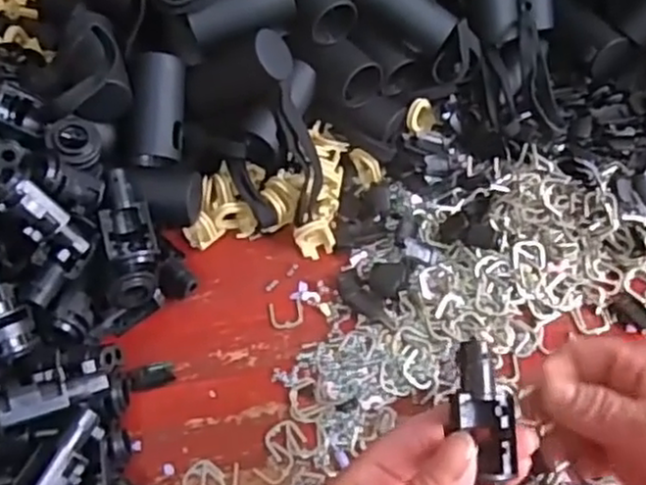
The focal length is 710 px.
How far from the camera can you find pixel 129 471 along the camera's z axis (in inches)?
14.82

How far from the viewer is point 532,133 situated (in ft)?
1.454

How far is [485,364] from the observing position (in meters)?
0.281

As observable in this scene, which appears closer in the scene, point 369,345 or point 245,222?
point 369,345

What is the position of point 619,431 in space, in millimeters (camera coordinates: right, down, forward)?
(115, 73, 279)

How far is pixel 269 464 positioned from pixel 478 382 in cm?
14.6

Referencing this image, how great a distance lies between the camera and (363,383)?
0.390 m

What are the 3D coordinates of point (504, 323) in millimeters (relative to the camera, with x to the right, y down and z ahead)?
(102, 45, 402)

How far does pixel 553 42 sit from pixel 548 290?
170mm

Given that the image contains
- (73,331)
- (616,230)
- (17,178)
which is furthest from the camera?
(616,230)

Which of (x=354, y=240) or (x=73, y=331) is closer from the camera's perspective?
(x=73, y=331)

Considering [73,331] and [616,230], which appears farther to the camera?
[616,230]

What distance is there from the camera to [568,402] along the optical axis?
29.3 centimetres

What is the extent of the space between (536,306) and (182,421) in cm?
20.8

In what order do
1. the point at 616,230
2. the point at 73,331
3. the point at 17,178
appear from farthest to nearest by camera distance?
the point at 616,230 > the point at 73,331 > the point at 17,178

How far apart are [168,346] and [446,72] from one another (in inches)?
9.32

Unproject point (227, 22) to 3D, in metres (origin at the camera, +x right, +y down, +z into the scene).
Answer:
(-0.053, -0.123, 0.394)

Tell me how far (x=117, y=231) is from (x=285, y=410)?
13.2 centimetres

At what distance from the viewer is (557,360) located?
319mm

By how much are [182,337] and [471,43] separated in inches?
9.75

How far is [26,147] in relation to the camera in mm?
370

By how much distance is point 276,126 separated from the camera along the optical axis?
41.1 cm

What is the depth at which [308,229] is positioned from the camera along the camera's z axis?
429 millimetres
